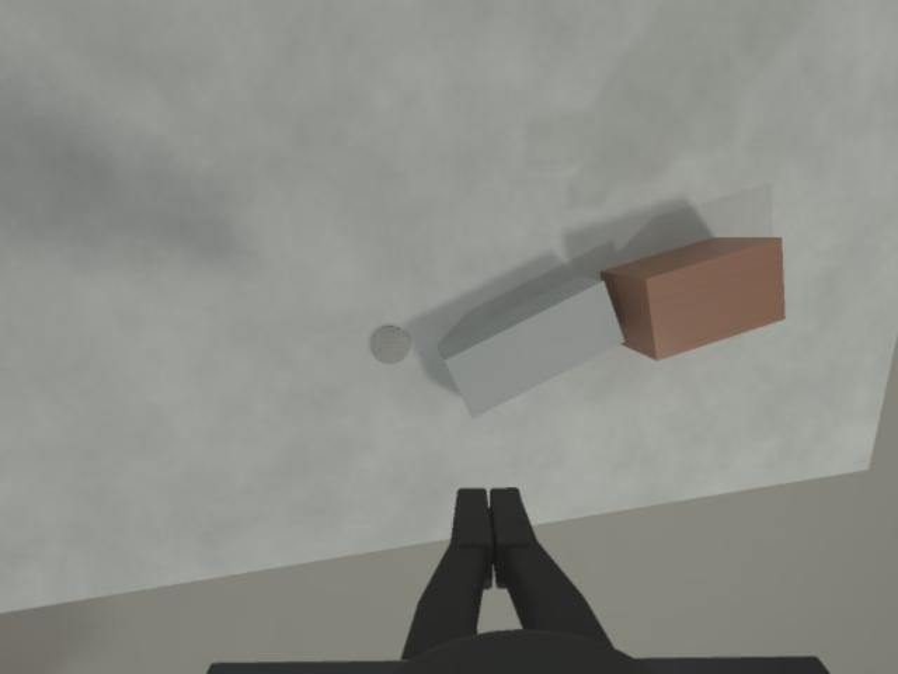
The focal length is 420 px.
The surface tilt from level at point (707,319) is 0 deg.
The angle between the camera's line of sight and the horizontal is 73 deg.
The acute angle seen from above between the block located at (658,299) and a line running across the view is 15 deg.
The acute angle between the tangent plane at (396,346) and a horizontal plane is 0 deg.
